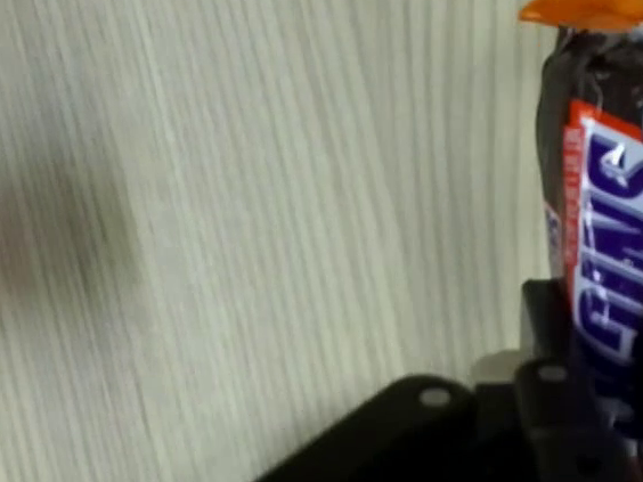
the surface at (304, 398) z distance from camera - 0.296 metres
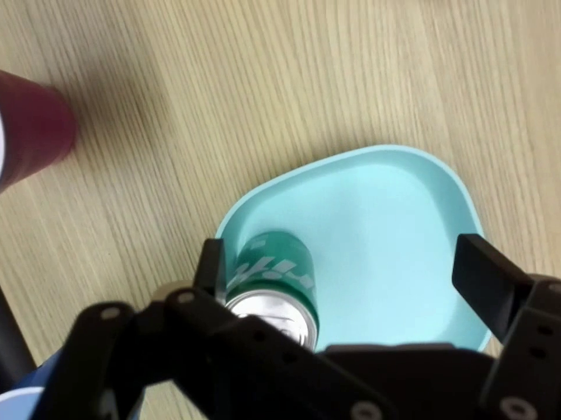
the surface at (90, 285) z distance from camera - 0.322 metres
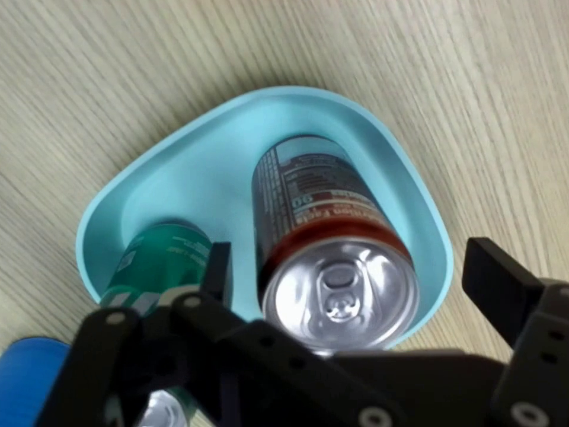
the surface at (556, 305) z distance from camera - 0.116 metres
